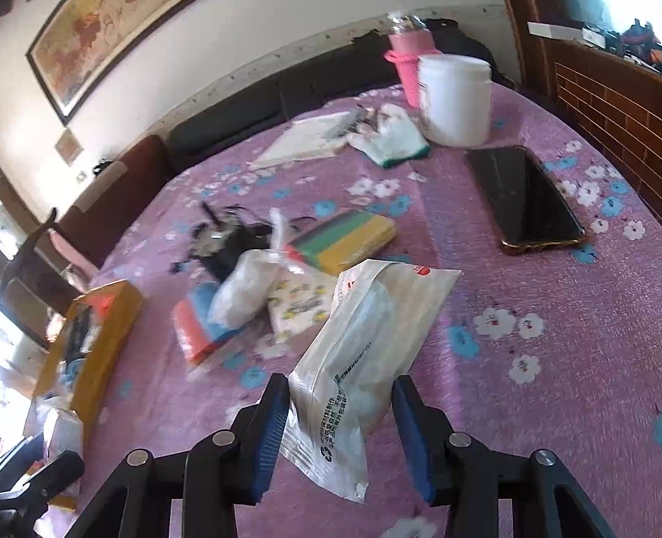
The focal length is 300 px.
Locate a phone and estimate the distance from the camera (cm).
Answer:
(523, 197), 21.7 cm

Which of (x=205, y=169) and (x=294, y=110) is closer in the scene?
(x=205, y=169)

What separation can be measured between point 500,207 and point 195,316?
28.4 centimetres

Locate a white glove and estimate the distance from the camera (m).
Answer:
[389,134], 0.332 m

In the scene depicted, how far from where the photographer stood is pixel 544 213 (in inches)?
7.74

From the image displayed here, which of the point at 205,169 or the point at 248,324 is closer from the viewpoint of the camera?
the point at 248,324

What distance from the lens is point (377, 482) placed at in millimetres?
125

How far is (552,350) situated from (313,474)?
149 mm

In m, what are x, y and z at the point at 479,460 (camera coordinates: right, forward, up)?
(0.039, 0.058, -0.049)

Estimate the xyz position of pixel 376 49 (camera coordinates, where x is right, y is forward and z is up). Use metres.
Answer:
(0.210, 1.154, 1.085)

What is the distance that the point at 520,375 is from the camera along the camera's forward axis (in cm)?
13.6

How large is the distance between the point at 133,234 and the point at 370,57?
50.77 inches

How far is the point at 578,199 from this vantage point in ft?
0.630

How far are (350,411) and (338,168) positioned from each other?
0.334 metres

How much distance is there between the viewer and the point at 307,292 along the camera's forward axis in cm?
20.6

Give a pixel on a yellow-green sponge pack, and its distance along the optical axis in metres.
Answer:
(343, 241), 0.207 metres

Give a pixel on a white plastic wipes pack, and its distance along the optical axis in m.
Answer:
(368, 338), 0.122 m

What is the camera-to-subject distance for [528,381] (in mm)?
131

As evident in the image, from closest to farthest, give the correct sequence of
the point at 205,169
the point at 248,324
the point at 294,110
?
the point at 248,324 < the point at 205,169 < the point at 294,110

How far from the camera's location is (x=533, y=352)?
0.464ft

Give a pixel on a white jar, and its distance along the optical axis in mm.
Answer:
(455,101), 271 mm

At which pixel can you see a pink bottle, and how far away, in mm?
(411, 62), 380 mm

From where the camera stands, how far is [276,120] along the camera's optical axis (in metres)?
1.413
